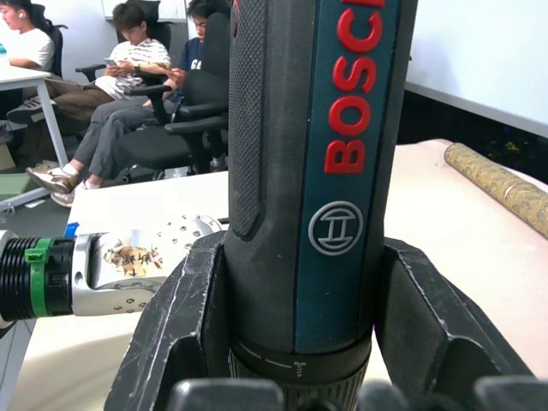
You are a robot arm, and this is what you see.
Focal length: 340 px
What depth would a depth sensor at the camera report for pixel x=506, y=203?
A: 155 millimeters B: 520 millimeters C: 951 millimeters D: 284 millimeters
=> B
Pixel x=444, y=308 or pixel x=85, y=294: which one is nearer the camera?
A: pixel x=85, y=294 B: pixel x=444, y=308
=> B
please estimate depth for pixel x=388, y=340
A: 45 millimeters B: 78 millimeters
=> B
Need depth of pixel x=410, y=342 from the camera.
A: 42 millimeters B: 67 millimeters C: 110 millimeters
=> B
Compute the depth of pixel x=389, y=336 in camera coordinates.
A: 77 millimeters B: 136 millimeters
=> A
